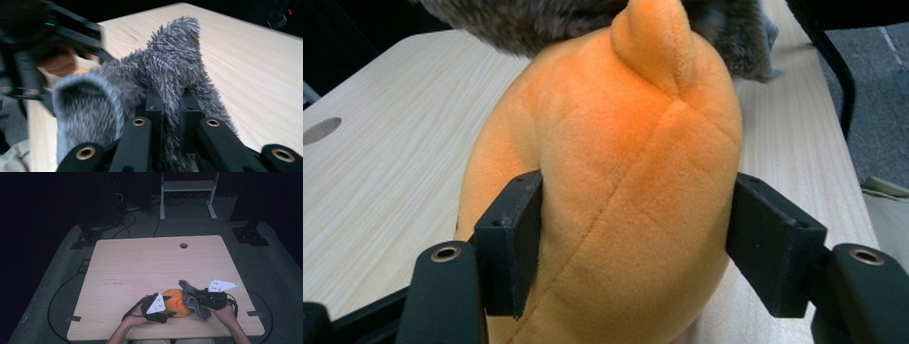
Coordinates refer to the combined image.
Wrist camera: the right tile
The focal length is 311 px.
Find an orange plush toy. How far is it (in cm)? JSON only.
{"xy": [625, 194], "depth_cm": 7.7}
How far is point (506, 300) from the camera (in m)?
0.07
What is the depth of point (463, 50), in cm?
42.6
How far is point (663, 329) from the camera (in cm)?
8.5
